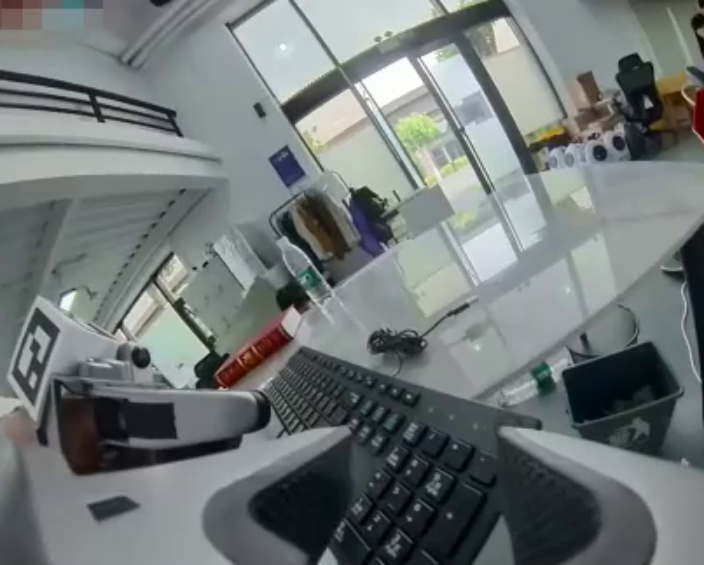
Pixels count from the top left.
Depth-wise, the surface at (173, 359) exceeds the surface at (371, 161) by 0.89 m.
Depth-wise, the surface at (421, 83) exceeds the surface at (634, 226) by 2.79 m.
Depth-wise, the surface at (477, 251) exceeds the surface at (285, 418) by 0.10 m.
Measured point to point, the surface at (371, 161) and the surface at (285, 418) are 3.48 m apart.
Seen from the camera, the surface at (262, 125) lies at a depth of 3.11 m.
